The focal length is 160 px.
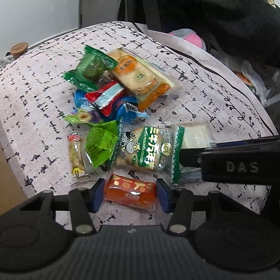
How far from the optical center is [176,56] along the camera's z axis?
0.260m

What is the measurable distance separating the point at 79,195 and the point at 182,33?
0.355 m

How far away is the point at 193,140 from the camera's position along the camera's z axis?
176 millimetres

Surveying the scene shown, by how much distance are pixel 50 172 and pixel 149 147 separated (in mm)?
114

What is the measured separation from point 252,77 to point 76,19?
4.526 feet

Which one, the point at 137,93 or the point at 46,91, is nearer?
the point at 137,93

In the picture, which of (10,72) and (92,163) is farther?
(10,72)

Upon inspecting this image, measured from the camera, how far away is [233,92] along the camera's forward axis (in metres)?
0.259

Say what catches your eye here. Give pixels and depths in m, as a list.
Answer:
- orange-red packet (130, 191): 0.142 m
- green packet (91, 66): 0.170 m
- round green-and-white biscuit pack (143, 150): 0.164 m
- orange cracker pack (139, 75): 0.183 m

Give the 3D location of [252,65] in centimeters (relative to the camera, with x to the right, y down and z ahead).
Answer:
(33.7, -22.2, 35.2)

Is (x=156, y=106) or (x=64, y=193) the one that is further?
(x=156, y=106)

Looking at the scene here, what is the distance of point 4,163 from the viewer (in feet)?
0.421

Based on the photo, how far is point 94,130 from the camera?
15.3cm

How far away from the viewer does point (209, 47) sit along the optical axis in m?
0.373

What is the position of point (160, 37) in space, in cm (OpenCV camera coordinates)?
(4.8, -23.0, 30.5)

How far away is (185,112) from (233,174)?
0.149 meters

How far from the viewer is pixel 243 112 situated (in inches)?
9.41

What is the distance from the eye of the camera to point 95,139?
0.149 meters
